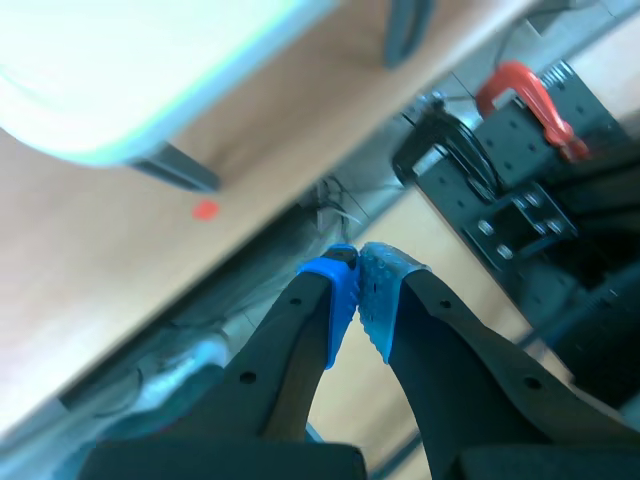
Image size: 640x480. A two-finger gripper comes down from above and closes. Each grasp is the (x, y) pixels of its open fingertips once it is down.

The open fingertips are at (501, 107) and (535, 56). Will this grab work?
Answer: Yes

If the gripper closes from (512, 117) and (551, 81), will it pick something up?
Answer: Yes

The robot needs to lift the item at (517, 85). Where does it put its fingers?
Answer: [[519, 116], [551, 92]]

